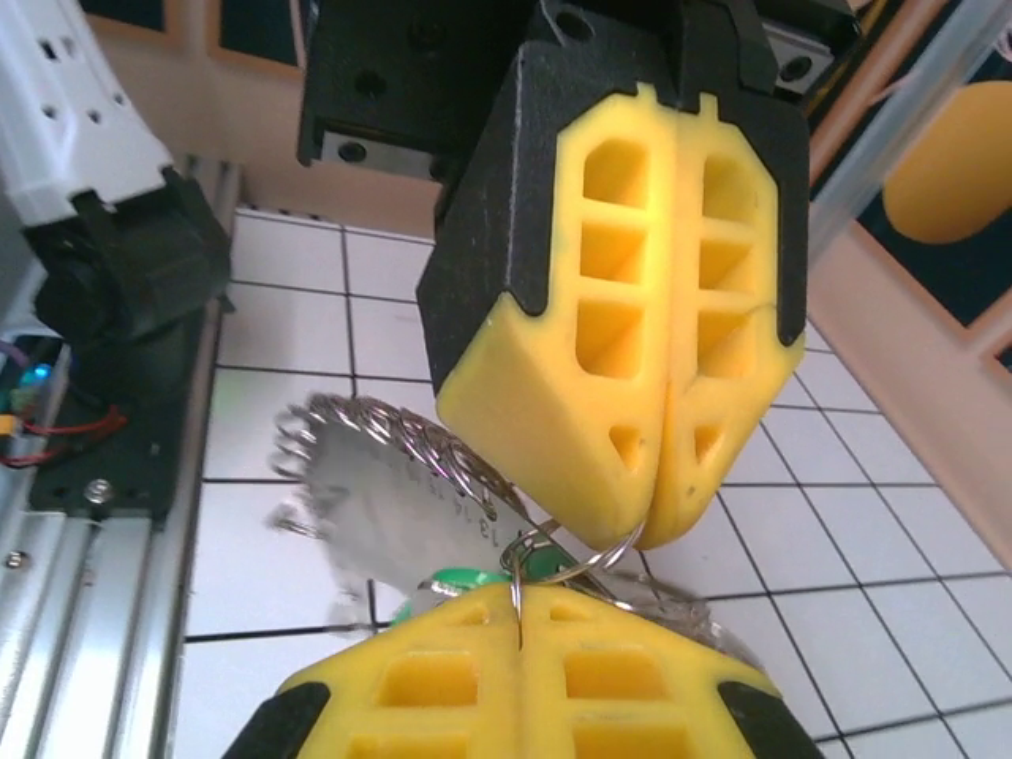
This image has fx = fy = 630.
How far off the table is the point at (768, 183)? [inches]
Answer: 12.8 inches
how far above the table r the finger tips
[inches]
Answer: 10.6 inches
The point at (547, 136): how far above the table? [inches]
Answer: 12.7 inches
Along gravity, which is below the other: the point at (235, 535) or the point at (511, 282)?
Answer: The point at (235, 535)
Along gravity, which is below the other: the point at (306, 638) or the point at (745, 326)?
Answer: The point at (306, 638)
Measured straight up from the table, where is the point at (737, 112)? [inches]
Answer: 13.0 inches
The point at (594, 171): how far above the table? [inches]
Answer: 12.6 inches
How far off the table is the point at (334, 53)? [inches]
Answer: 12.4 inches
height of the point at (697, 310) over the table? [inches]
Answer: 12.3 inches
